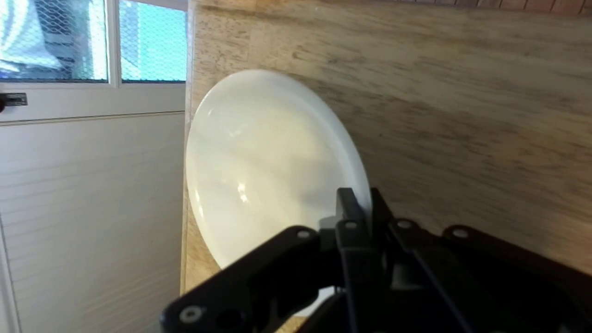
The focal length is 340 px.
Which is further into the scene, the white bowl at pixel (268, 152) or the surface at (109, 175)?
I'd go with the surface at (109, 175).
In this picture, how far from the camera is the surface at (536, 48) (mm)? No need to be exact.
The camera is 129 mm from the surface at (536, 48).
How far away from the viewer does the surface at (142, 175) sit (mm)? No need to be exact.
Somewhere near 1277 mm.
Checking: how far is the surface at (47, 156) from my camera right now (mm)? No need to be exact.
Approximately 1018 mm.
